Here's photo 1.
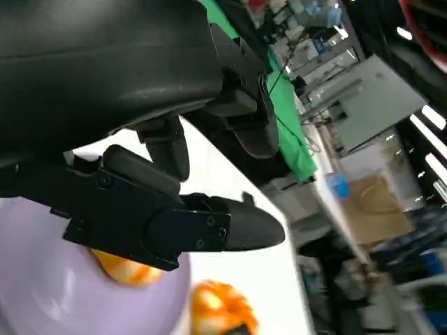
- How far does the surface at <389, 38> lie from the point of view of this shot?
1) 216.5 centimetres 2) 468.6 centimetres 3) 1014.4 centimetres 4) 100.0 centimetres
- 2
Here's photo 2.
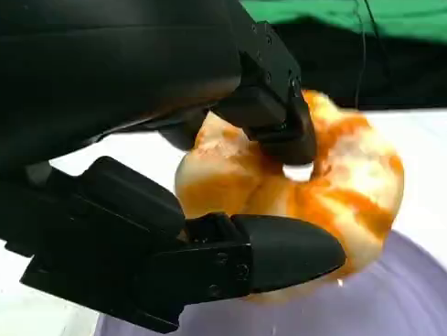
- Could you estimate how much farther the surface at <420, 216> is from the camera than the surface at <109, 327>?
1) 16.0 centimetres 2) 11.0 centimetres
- 2
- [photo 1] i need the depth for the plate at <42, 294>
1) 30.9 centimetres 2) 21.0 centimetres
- 2
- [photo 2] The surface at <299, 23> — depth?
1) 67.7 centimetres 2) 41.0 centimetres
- 1
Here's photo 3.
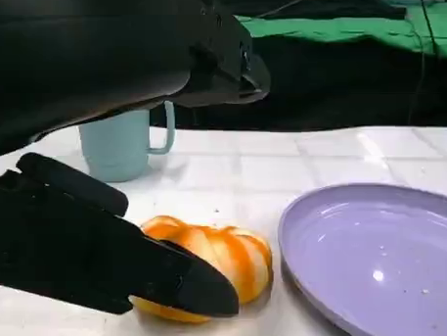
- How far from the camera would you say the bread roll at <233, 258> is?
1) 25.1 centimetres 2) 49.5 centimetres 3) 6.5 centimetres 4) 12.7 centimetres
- 1
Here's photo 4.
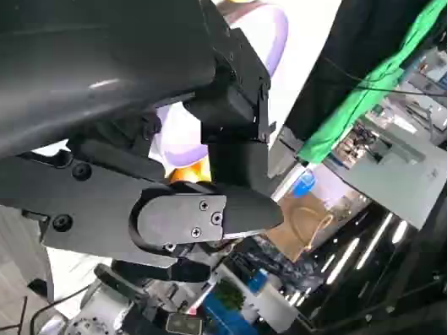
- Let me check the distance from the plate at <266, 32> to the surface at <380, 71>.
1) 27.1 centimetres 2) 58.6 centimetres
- 2
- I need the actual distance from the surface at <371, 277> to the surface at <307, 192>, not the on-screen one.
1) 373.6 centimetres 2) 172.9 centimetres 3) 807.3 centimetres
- 1
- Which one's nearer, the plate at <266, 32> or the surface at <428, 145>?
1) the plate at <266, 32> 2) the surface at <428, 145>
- 1
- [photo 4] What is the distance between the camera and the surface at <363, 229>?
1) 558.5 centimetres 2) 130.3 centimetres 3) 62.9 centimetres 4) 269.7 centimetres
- 1
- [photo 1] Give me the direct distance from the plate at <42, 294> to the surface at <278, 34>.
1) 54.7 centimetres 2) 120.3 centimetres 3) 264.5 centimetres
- 2
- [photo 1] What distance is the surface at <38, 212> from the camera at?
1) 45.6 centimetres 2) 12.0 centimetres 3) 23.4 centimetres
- 3
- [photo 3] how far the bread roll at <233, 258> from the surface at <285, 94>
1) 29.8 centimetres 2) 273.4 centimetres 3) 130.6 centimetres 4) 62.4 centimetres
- 4
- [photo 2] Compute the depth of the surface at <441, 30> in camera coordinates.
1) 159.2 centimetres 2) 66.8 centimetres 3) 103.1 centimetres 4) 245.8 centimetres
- 2
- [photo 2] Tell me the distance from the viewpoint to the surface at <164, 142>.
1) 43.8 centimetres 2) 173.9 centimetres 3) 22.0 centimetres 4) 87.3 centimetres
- 1
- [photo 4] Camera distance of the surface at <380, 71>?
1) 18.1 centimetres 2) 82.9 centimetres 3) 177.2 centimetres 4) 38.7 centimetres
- 2
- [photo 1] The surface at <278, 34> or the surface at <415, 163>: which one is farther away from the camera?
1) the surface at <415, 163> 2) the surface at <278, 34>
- 1
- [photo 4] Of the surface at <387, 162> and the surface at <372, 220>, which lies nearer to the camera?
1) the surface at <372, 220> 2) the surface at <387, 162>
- 2
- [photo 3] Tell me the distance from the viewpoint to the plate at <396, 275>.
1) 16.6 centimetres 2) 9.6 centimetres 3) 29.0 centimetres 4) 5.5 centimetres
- 3
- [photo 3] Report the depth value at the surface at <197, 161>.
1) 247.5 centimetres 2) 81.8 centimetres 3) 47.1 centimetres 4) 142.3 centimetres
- 3
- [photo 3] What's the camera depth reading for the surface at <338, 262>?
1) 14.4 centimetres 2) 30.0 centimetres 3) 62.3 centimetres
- 2
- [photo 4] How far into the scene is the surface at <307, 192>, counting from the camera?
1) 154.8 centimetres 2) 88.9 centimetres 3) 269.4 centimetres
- 1
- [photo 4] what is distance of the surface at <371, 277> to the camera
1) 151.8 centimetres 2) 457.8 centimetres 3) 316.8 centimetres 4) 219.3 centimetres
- 2
